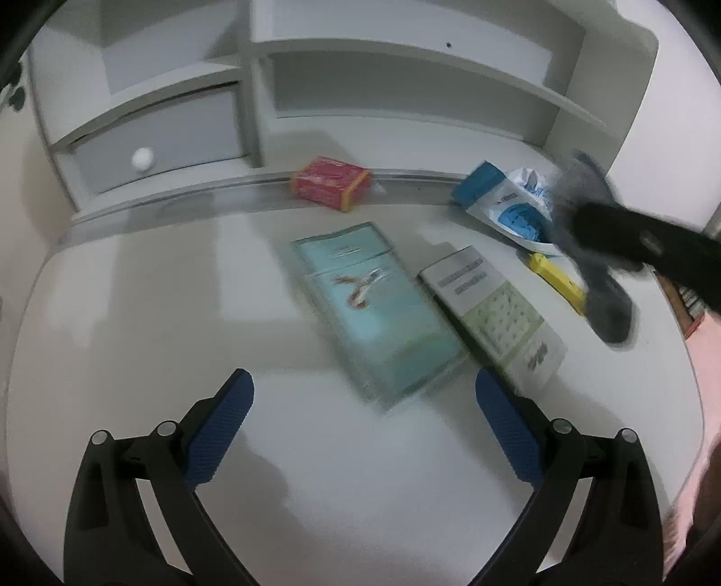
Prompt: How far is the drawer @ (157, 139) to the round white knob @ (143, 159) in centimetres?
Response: 2.4 centimeters

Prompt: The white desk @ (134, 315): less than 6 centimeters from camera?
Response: no

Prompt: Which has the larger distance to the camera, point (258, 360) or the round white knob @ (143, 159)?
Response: the round white knob @ (143, 159)

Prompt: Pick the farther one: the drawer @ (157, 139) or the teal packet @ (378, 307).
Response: the drawer

